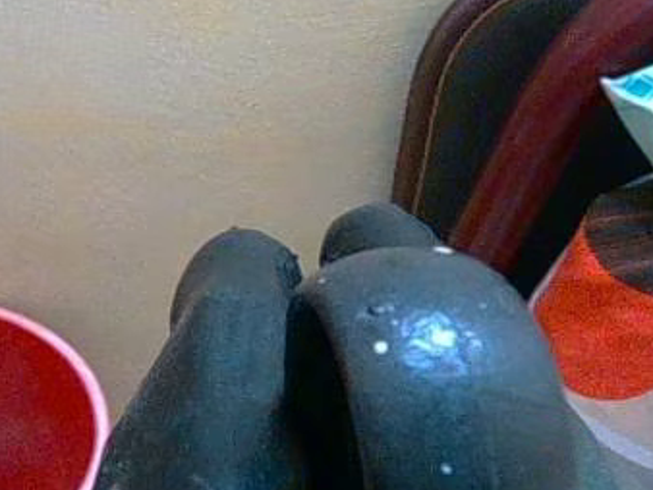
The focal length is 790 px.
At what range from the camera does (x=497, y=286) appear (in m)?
0.066

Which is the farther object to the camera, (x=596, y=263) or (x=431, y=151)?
(x=431, y=151)

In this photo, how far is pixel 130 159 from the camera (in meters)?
0.572

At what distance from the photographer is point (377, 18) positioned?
0.535 m

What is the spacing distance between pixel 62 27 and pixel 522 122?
302 mm

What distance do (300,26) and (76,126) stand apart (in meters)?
0.175

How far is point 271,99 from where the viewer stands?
0.560 m

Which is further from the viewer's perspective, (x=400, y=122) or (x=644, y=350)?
(x=400, y=122)

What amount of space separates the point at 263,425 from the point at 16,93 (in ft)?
1.703

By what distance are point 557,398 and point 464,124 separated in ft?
1.606

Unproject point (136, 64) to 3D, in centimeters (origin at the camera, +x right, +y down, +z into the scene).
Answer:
(-13.1, -12.5, 52.4)

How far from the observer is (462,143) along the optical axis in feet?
1.793

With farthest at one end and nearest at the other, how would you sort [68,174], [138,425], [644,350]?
[68,174], [644,350], [138,425]

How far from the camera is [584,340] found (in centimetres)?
46.0

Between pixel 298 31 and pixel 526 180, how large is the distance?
0.599 feet

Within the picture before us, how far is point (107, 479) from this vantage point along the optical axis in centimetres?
6.3

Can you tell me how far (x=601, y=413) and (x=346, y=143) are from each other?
268mm

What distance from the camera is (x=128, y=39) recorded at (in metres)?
0.511

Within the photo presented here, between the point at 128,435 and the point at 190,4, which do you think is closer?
the point at 128,435

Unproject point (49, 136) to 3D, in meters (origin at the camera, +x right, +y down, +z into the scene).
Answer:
(-0.200, -0.079, 0.547)

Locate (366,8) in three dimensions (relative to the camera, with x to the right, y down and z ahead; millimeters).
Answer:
(27, -162, 529)

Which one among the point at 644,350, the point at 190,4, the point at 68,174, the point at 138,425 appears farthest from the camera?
the point at 68,174

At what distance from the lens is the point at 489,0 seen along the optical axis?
0.497 metres
